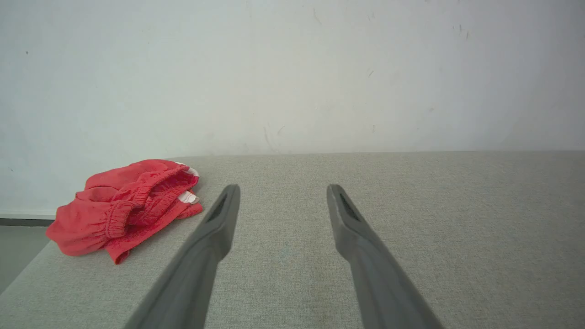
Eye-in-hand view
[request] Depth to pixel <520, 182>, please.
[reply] 33.7cm
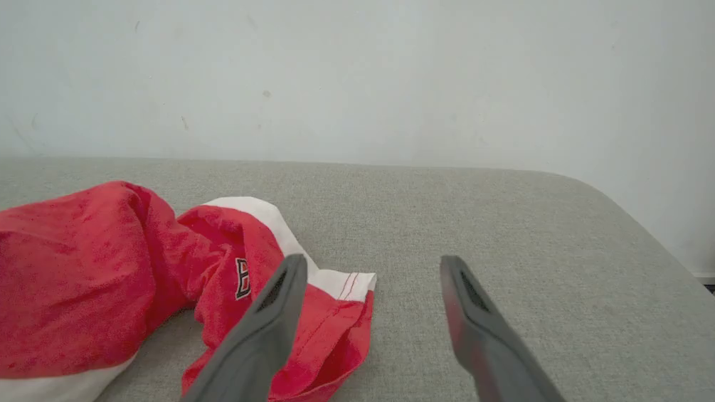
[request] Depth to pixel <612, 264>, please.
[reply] 28.3cm
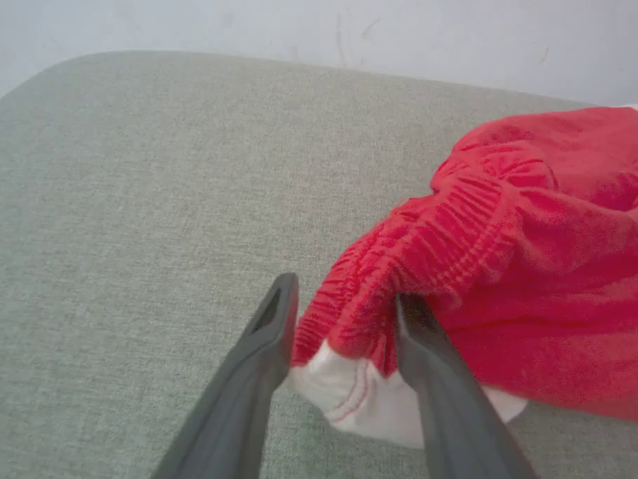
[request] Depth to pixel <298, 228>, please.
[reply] 18.4cm
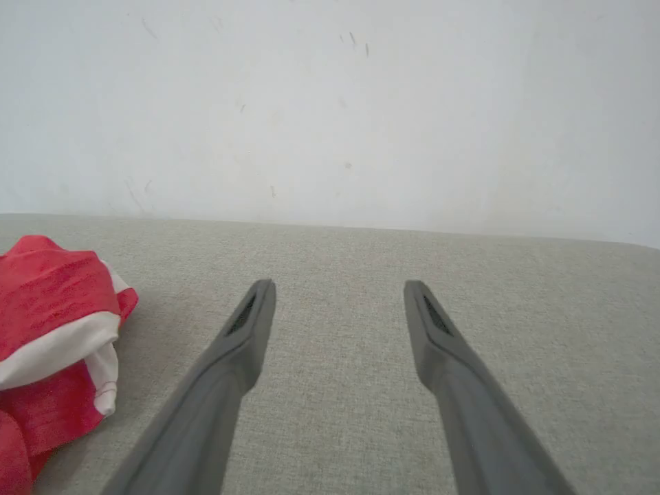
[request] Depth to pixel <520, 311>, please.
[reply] 27.3cm
